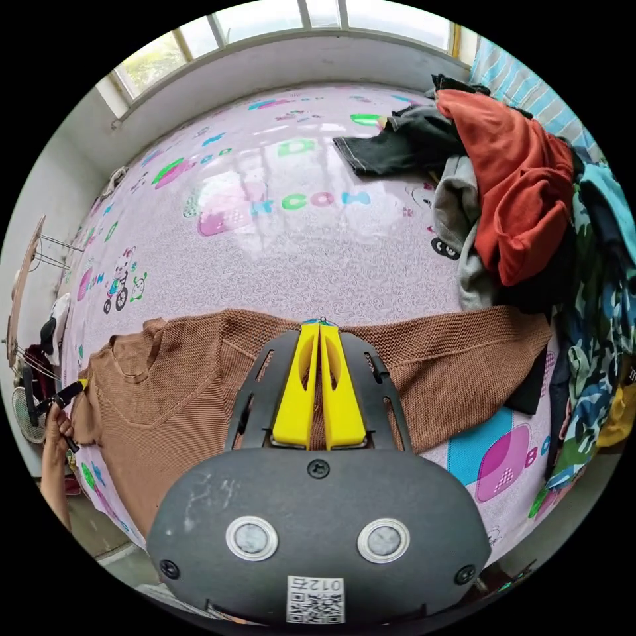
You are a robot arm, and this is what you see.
**If I'm looking through this camera, how far away is the spot at pixel x=178, y=375? Use mm. A rough figure will do. Number only.**
208

**What's the 3D distance the spot at pixel x=468, y=262 to the spot at pixel x=299, y=417? Use mm. A rough figure will do. Number only.**
270

**Is the distance from the camera to the spot at pixel x=340, y=183 smaller than the distance from the camera to the spot at pixel x=450, y=338?**
no

**please estimate depth for the spot at pixel x=299, y=417
Use mm. A rough figure will do. Number only.**
64

